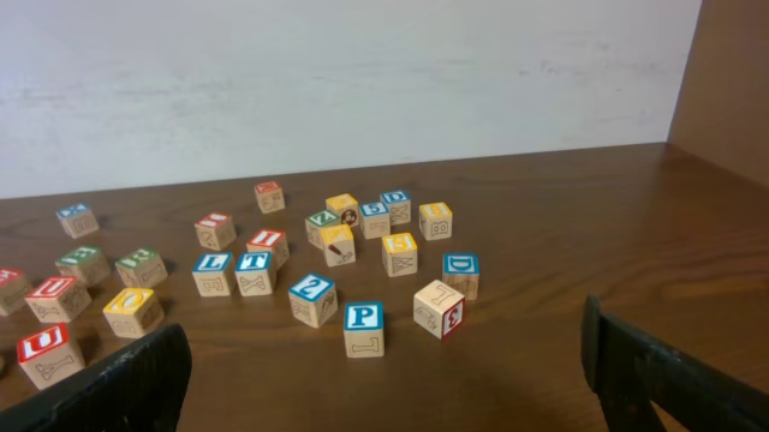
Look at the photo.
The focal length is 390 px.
A point one quarter of the way from the red-faced cube @ (60,299) toward the pale wooden cube @ (314,293) lies on which side of the red-faced cube @ (60,299), left or right? right
If you flipped this picture across its vertical axis, on which side of the pale wooden cube @ (314,293) would the red-faced cube @ (60,299) be: right or left? right
